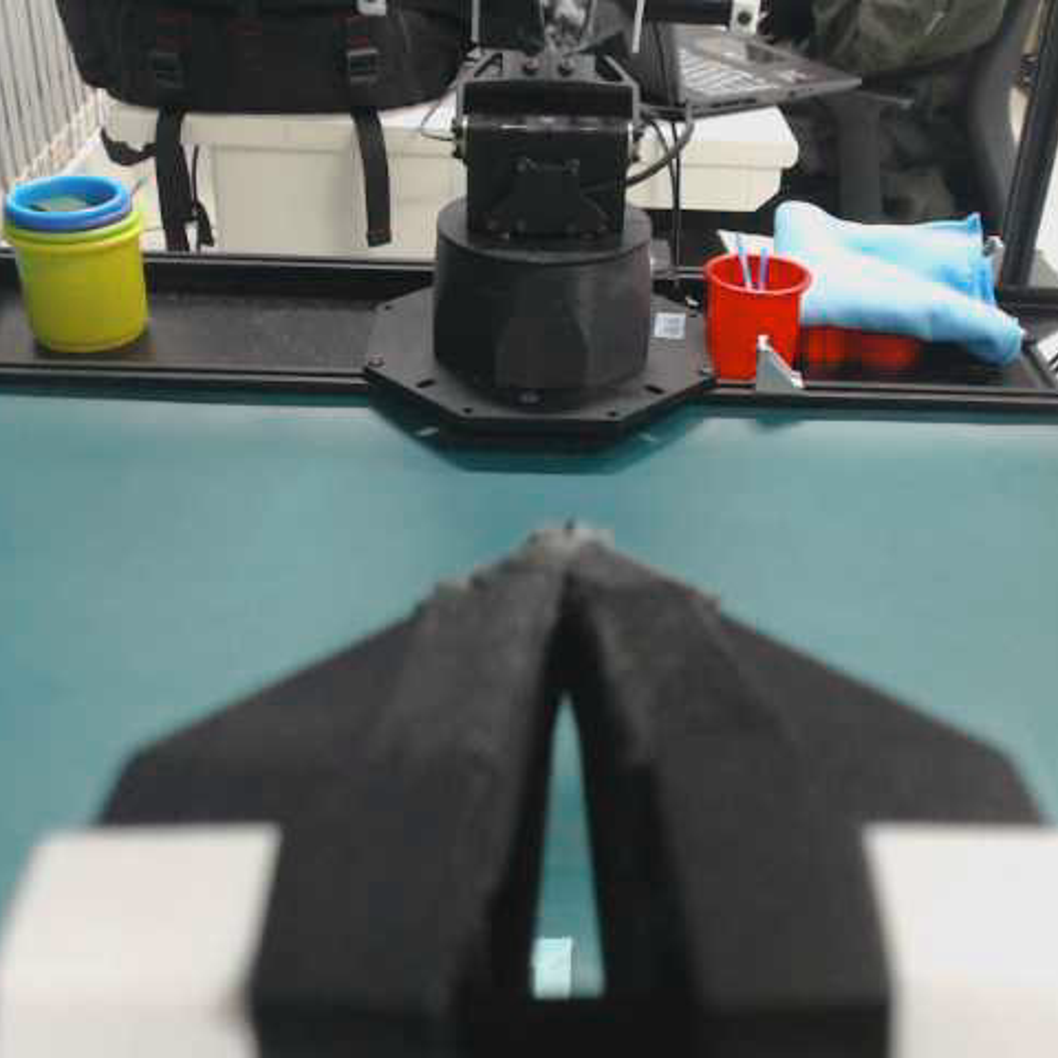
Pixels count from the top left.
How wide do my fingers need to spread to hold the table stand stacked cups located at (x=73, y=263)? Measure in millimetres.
74 millimetres
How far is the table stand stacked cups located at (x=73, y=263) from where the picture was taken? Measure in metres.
I'd estimate 0.835 metres.
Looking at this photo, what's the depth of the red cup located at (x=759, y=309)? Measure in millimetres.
Roughly 816 millimetres.
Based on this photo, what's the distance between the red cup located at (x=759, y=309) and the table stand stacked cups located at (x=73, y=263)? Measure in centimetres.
About 40.7 centimetres apart.
